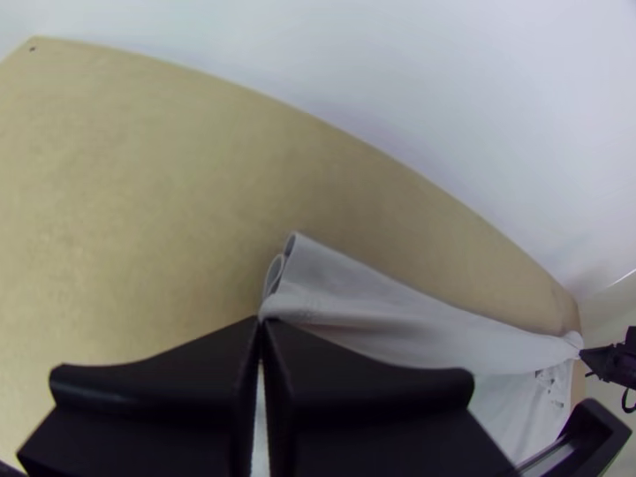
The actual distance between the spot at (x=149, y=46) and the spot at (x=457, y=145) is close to 33.7 cm.
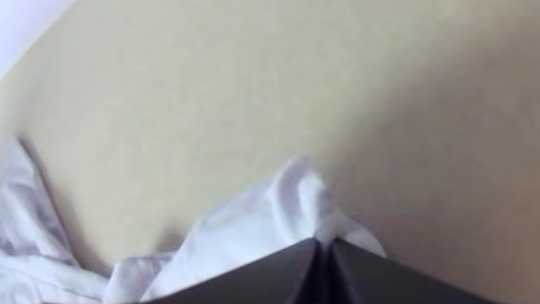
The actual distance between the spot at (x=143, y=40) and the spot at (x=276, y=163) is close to 19.2 cm.
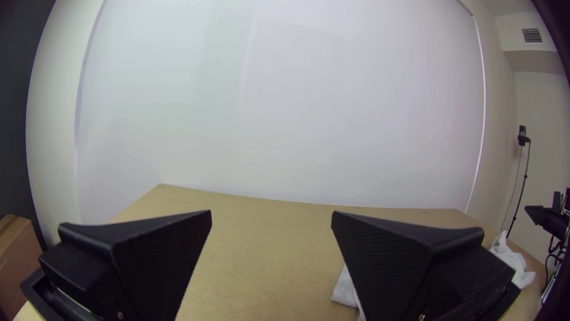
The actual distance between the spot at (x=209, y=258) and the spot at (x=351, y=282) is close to 22.1 cm.
